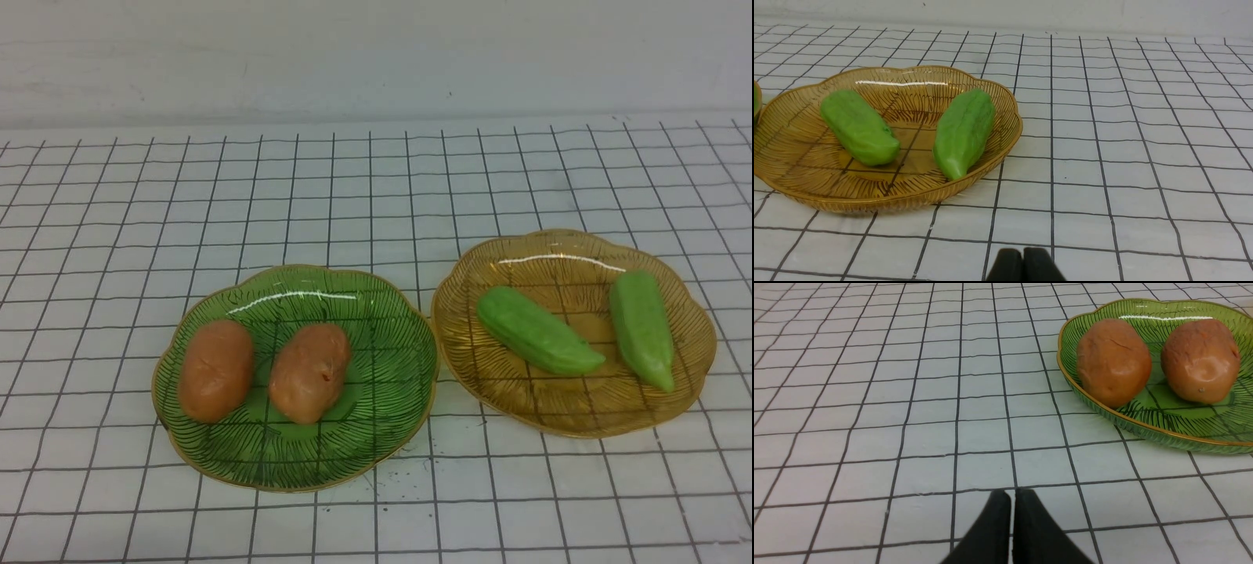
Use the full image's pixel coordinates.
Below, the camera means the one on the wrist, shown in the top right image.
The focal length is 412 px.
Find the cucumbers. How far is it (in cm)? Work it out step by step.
Location: (859, 126)
Opposite edges: (840, 143), (879, 113)
Size in pixels = √((879 − 840)² + (143 − 113)²) = 49 px
Actual size ≈ 4.5 cm
Distance from the camera = focal length × actual size / size in pixels = 412 × 4.5 / 49 = 37.8 cm
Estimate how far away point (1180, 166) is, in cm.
40.3
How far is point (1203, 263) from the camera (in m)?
0.30
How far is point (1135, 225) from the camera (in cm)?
33.6
